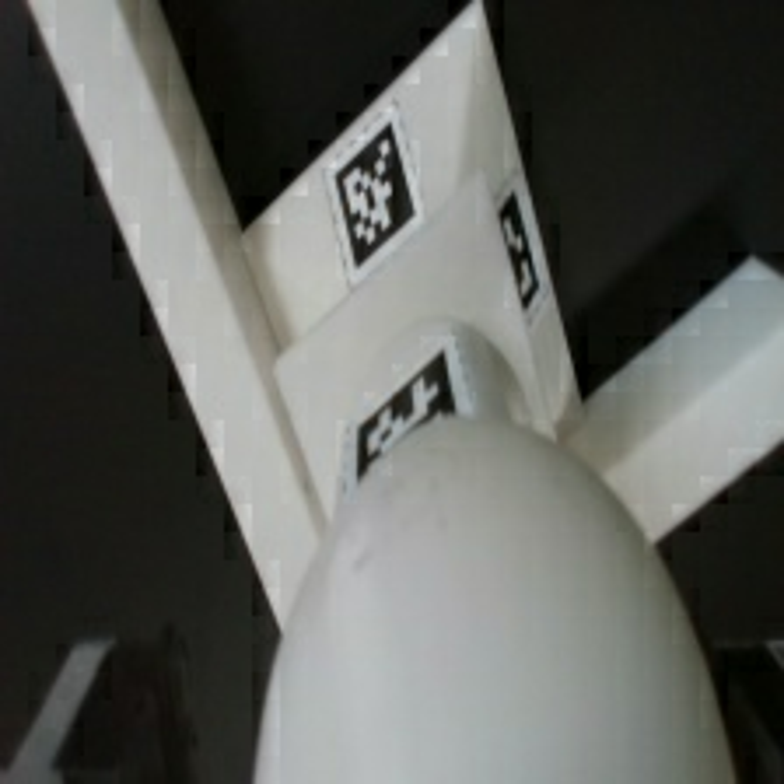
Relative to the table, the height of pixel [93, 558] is 0.00 m.
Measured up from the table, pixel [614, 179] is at 0.00 m.
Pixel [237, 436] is 0.03 m above the table.
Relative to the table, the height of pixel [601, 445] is 0.02 m.
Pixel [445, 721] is 0.14 m above the table.
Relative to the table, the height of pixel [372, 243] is 0.02 m.
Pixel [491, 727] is 0.14 m above the table.
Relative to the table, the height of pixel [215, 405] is 0.03 m.
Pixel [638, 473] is 0.03 m above the table.
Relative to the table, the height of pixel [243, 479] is 0.03 m.
